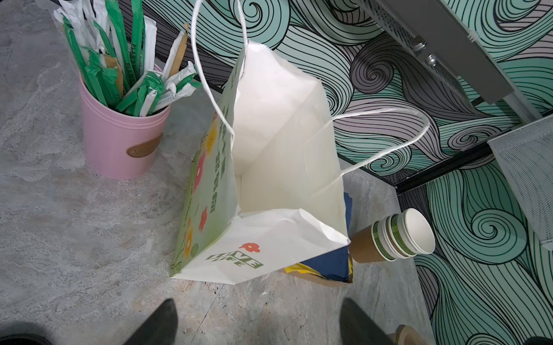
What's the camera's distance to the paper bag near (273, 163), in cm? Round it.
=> approximately 38 cm
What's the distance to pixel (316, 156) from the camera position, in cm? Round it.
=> approximately 28 cm
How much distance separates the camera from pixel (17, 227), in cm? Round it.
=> approximately 27 cm
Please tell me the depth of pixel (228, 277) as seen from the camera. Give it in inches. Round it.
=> approximately 14 in
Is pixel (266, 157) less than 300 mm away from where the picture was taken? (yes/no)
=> no
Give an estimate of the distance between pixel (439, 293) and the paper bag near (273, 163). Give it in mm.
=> approximately 702 mm
